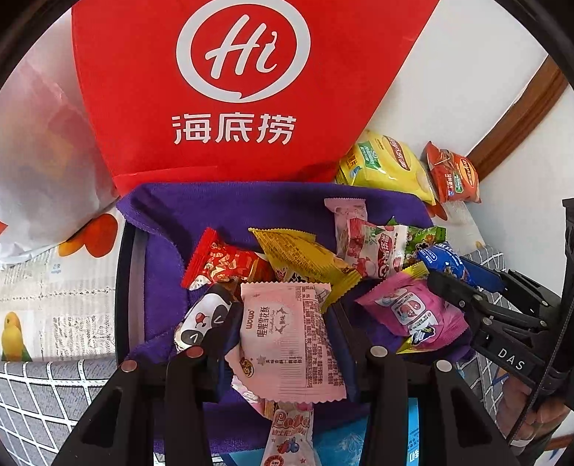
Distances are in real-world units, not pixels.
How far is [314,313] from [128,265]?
14.8 cm

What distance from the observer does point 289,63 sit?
0.12 metres

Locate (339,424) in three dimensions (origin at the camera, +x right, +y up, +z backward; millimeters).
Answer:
(37, -129, -111)

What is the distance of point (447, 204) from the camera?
36.3cm

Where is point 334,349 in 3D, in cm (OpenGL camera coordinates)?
(2.1, -4.9, -8.7)

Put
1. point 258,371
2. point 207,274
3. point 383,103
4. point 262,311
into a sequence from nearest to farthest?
1. point 258,371
2. point 262,311
3. point 207,274
4. point 383,103

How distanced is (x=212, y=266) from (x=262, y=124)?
11.4cm

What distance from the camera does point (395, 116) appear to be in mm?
305

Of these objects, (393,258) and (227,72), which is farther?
(393,258)

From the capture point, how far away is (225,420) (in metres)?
0.11

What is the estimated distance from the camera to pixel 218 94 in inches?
5.11

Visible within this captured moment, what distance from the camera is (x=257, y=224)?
0.698 feet

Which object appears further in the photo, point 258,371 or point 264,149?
point 264,149

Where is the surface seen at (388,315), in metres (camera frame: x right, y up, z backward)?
(0.084, -0.066, -0.166)

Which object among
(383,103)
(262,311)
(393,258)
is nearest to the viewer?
(262,311)

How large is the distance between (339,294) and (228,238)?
107 millimetres

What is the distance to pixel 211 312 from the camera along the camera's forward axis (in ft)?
0.39

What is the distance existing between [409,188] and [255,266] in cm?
23.8

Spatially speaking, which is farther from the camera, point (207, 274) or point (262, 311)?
point (207, 274)

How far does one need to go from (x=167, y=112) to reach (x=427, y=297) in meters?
0.24

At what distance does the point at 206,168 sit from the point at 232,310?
0.426ft

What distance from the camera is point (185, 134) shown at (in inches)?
5.90

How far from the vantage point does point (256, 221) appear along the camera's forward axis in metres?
0.21
